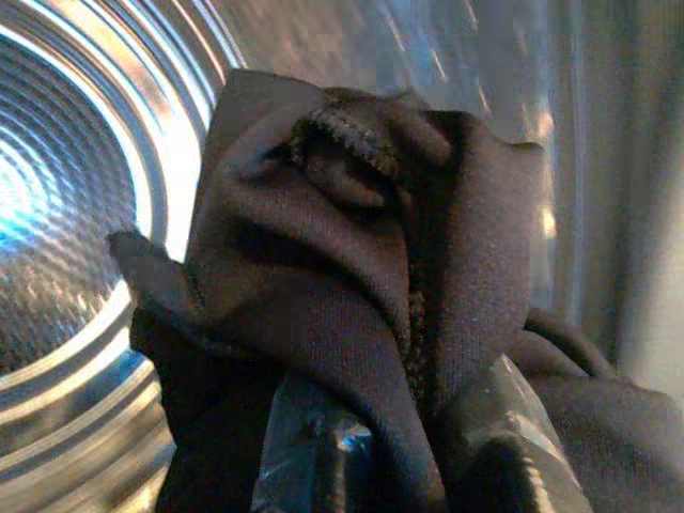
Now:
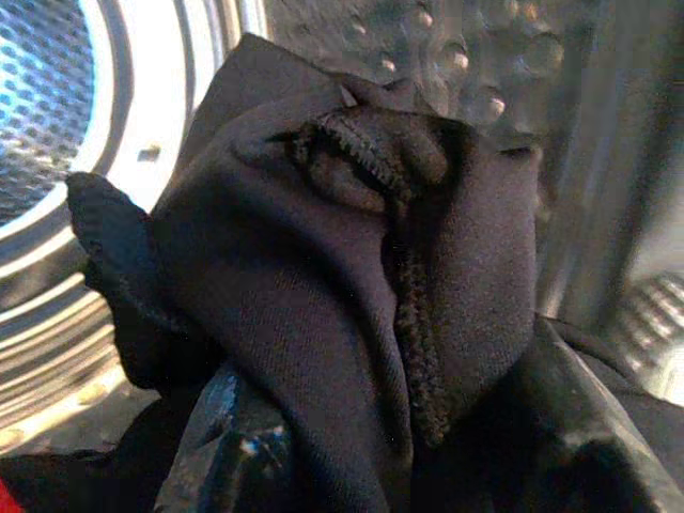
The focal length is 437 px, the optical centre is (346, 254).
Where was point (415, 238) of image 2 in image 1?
on the gripper
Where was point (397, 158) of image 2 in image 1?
moved
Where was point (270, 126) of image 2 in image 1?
moved
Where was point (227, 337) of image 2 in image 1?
on the gripper
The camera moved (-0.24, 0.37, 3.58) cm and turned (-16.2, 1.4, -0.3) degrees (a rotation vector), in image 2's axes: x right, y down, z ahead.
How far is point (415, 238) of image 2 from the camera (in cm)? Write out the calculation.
In image 1: it moves with the camera, so can't triangulate
Estimated depth ≈ 6.7 cm
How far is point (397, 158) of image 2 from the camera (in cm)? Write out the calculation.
In image 1: it moved, so can't triangulate
Estimated depth ≈ 6.9 cm
